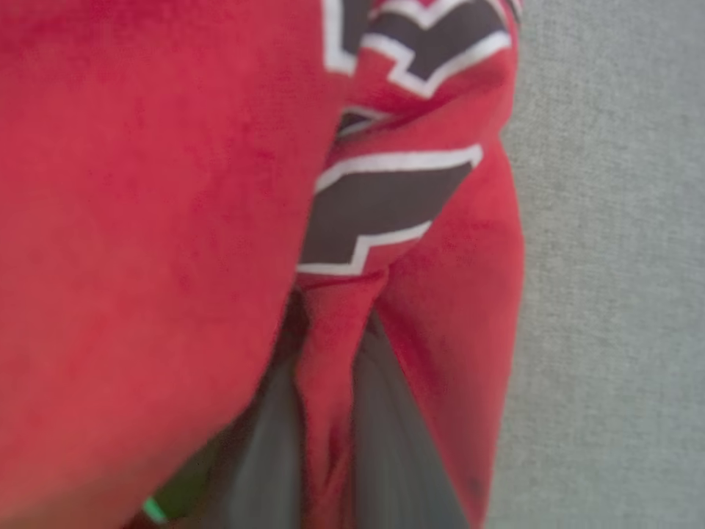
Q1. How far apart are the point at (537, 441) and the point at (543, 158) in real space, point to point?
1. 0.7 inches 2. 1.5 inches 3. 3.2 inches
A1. 3

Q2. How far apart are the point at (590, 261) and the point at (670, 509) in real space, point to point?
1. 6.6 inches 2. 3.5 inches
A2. 2

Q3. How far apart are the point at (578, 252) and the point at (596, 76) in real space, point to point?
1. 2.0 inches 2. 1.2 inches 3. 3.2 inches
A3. 1

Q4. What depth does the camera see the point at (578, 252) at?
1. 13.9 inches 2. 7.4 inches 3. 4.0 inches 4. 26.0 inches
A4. 3

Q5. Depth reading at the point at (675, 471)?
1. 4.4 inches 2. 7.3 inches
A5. 1

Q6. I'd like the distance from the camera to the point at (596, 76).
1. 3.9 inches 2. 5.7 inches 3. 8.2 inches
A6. 1

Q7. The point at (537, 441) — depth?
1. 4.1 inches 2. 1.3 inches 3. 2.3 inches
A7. 1

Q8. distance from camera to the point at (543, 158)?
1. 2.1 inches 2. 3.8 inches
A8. 2

